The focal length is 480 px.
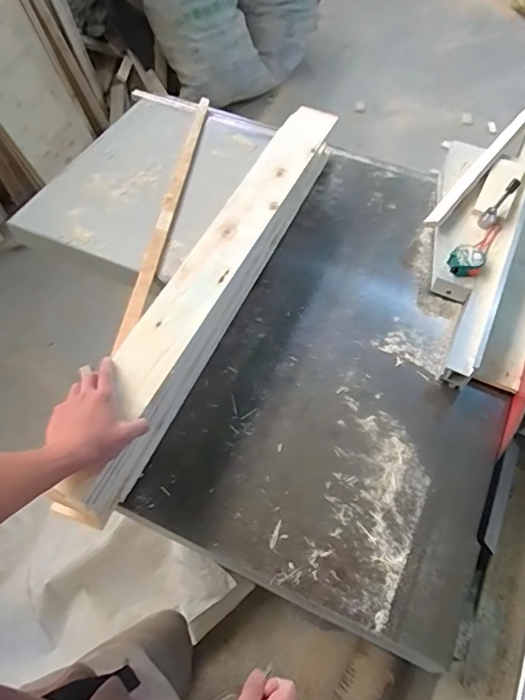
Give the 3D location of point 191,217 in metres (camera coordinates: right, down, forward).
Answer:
(-0.139, -0.255, 0.970)

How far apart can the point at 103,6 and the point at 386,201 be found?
983mm

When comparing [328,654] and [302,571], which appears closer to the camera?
[302,571]

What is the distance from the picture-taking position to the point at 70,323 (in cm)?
144.0

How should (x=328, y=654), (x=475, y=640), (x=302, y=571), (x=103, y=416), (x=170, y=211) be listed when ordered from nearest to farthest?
(x=103, y=416)
(x=302, y=571)
(x=475, y=640)
(x=170, y=211)
(x=328, y=654)

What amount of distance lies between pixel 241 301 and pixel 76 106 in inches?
33.83

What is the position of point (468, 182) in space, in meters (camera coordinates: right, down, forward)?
(0.418, -0.335, 1.009)

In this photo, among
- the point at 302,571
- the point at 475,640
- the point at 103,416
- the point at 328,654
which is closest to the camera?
the point at 103,416

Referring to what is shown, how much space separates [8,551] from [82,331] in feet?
2.098

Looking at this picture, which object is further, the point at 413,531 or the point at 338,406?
the point at 338,406

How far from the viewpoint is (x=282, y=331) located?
2.877ft

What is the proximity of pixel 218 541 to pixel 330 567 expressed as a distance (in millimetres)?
168

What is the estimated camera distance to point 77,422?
0.571 m

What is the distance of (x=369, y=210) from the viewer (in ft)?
3.430

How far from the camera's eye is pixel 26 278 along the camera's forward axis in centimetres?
139.7

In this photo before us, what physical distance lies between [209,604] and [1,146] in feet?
3.965

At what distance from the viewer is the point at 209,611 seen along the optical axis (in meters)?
1.104

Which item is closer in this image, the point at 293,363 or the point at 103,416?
the point at 103,416

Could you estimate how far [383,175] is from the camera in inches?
43.42

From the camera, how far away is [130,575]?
1092 millimetres

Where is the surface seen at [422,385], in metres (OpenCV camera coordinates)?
(0.284, 0.065, 0.850)

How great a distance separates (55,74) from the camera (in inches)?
48.90

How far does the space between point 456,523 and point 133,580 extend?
765 millimetres
